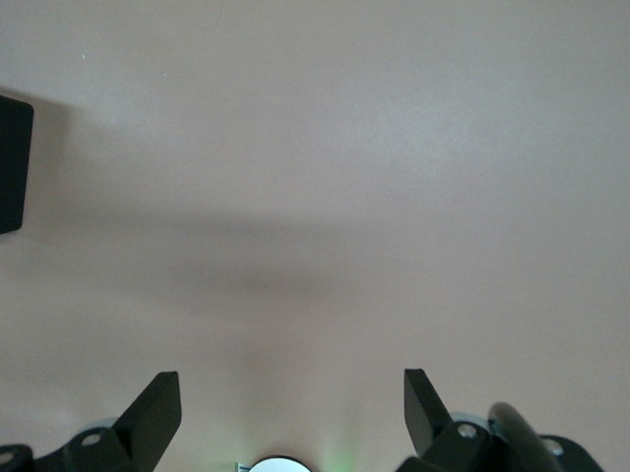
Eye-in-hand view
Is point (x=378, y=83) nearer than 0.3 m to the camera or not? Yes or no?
No
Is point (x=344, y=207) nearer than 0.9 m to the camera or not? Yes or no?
Yes
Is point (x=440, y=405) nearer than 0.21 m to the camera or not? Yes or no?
Yes
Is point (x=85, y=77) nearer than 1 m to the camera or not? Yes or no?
Yes
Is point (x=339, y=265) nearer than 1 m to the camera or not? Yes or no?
Yes
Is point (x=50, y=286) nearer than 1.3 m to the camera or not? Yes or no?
Yes
